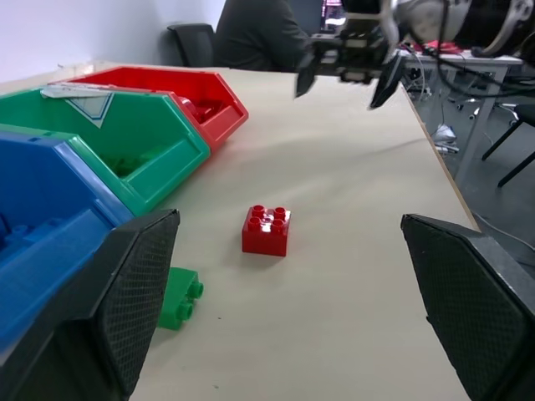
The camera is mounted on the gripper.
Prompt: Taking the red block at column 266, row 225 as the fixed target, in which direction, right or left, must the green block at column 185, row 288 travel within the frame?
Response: Right

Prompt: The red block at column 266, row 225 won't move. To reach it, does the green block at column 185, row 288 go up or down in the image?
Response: Up

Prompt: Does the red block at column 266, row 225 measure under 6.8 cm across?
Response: Yes

